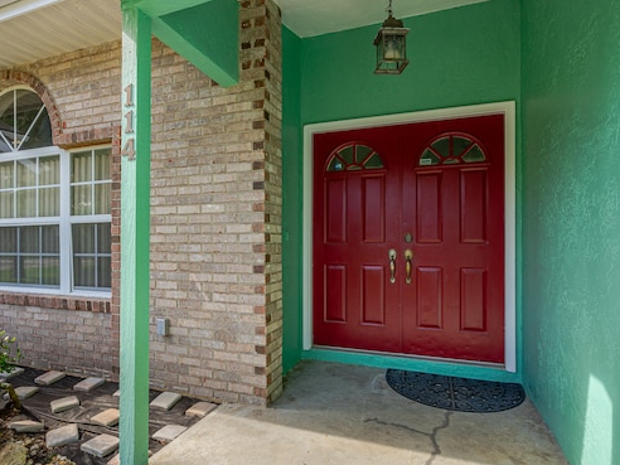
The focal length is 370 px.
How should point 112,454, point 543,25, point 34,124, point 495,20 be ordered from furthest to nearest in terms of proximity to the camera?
1. point 34,124
2. point 495,20
3. point 543,25
4. point 112,454

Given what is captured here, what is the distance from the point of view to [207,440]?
7.05 ft

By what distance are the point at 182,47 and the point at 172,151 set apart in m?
0.86

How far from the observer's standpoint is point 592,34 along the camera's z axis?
1.77 meters

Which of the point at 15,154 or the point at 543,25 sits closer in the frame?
the point at 543,25

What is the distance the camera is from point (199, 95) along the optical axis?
2.81 meters

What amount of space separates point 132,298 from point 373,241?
7.00ft

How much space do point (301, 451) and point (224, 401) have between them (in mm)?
831

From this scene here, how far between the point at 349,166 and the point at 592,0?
1.95m

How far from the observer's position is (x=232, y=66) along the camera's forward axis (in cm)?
264

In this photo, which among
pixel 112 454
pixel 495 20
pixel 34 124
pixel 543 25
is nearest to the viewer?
pixel 112 454

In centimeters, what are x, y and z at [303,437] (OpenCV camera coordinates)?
(-5, 122, 220)

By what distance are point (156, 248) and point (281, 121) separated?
4.62 feet

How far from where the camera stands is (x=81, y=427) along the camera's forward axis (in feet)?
7.50

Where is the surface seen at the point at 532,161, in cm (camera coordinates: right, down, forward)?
(153, -48, 270)

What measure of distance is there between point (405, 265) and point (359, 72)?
5.63 ft

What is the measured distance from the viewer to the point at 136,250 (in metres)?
1.83

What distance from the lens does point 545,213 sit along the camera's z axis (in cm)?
242

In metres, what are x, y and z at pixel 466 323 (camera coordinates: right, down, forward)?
(1.28, 0.75, 3.16)

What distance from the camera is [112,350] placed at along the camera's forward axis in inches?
121

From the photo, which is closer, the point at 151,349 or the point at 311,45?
the point at 151,349

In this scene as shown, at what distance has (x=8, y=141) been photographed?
3.70m

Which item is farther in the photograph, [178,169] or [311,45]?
[311,45]
